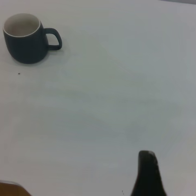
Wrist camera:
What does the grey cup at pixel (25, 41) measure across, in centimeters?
10.0 cm

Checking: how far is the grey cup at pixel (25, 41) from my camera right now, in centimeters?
54.2 cm

